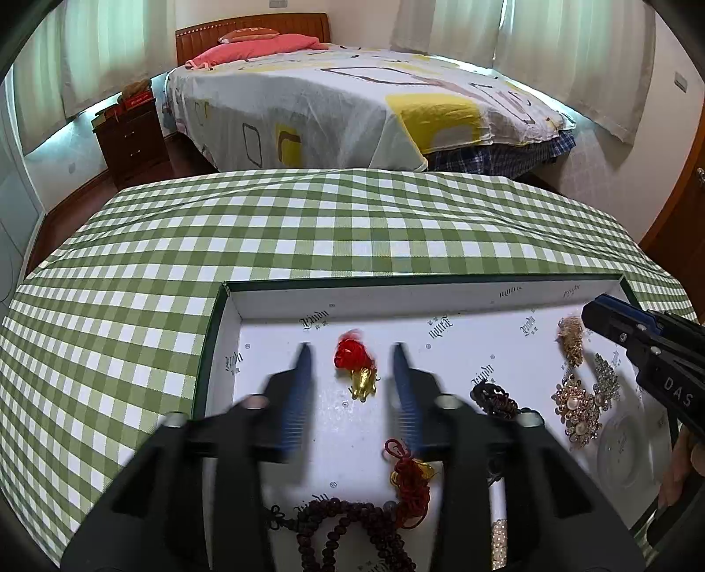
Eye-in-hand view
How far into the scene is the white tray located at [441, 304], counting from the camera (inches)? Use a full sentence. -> The picture puts the white tray located at [441, 304] at a depth of 6.2 inches.
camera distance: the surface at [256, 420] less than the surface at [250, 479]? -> No
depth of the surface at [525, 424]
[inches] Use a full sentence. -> The surface at [525, 424] sits 2.5 inches from the camera.
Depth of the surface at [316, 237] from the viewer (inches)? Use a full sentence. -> Measured from the camera, the surface at [316, 237] is 8.1 inches away.
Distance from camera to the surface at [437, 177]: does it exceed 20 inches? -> No
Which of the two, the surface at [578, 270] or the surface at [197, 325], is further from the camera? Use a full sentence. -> Of the surface at [578, 270] and the surface at [197, 325], the more distant from the viewpoint is the surface at [578, 270].
